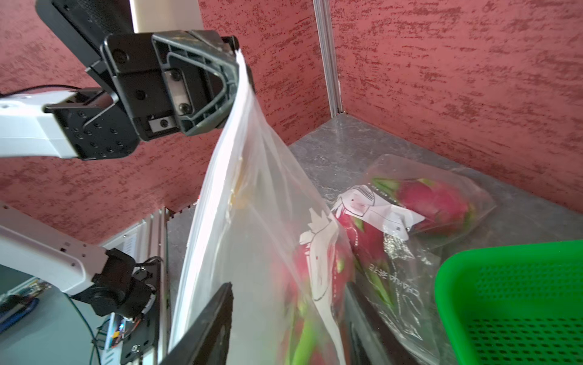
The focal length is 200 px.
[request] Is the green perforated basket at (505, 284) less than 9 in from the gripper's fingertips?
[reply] no
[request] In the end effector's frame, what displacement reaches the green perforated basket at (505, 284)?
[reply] right by 11.2 in; down by 5.8 in; forward by 4.8 in
